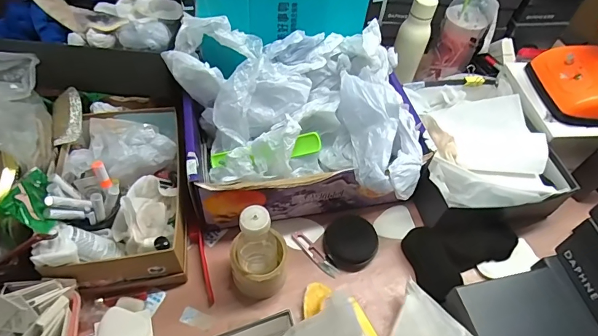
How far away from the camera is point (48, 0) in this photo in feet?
2.297

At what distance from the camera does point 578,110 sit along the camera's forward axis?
763mm

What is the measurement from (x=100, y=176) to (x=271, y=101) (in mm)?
290

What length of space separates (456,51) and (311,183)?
50.9 cm

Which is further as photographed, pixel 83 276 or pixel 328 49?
pixel 328 49

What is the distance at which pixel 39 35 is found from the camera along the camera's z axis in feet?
2.191

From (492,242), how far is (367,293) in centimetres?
24.0

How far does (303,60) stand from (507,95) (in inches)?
17.19

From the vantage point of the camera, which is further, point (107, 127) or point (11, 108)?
point (107, 127)

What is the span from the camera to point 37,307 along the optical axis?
20.51 inches

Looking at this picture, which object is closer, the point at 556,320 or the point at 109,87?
the point at 556,320

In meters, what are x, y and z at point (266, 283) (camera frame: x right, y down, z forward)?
(-0.048, 0.171, 0.589)

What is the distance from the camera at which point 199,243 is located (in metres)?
0.662

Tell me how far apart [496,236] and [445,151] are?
17.2 centimetres

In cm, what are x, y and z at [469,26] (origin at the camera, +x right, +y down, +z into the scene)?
(35.4, -29.4, 82.7)

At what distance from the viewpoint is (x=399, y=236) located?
28.35 inches

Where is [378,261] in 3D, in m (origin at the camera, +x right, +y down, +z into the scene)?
(0.138, 0.161, 0.687)

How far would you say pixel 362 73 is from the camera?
0.689m

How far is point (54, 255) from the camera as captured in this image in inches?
20.83

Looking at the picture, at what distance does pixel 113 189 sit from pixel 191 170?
0.119 metres

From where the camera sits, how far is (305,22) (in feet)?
2.337
